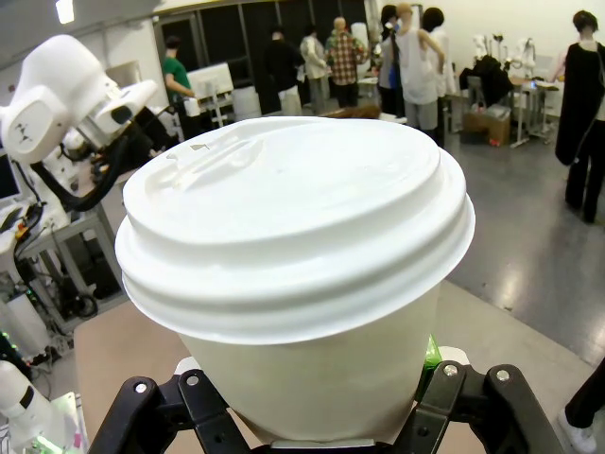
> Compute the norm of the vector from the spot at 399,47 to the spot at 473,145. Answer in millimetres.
1871 mm
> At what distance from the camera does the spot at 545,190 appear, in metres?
2.672 m
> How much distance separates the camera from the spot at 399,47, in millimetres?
2637 mm
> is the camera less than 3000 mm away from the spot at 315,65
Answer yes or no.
no
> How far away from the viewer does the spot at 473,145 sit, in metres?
3.883 m
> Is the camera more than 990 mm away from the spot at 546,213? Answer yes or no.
yes
